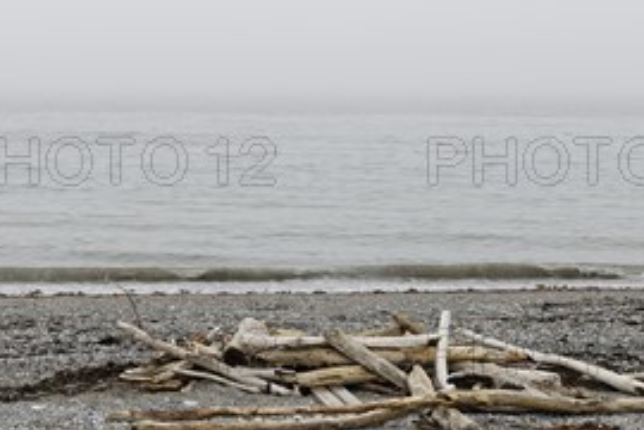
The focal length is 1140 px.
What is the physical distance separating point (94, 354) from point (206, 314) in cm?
464

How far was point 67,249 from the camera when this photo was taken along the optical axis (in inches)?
1274

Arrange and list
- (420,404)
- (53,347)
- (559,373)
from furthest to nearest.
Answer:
(53,347) > (559,373) > (420,404)

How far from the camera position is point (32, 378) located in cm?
1436

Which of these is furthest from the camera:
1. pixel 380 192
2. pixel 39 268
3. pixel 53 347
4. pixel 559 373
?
pixel 380 192

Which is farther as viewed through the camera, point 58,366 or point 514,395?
point 58,366

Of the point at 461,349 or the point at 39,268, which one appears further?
the point at 39,268

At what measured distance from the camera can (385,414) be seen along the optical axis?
11023mm

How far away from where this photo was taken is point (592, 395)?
42.0 feet

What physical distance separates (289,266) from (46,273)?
655 centimetres

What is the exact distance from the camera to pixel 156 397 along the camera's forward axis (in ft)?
41.5

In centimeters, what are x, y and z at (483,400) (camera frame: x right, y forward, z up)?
(159, 1167, -185)

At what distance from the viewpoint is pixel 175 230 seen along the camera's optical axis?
120ft

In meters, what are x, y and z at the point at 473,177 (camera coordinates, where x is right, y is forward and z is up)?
(7.46, 58.41, 1.83)

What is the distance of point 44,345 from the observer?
669 inches

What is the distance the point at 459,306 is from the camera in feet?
74.7

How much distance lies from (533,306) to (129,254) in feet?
43.0

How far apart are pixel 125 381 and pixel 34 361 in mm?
2750

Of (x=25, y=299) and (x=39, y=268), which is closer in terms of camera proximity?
(x=25, y=299)

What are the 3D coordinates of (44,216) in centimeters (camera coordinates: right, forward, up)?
(-972, 3937, -4)

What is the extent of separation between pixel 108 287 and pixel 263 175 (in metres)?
30.8

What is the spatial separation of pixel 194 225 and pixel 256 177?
1859cm

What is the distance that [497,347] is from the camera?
13.6m
